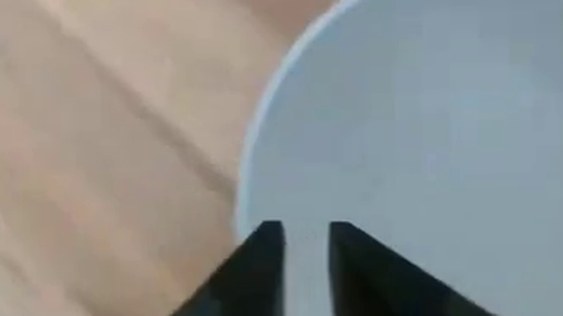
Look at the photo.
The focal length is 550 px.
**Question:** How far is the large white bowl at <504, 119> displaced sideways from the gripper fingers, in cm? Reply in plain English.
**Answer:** Seen from the wrist camera, the large white bowl at <504, 119> is offset from the fingertips by 7.1 cm right.

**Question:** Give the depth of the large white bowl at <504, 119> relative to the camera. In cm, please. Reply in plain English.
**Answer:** In camera coordinates, the large white bowl at <504, 119> has a depth of 17.7 cm.

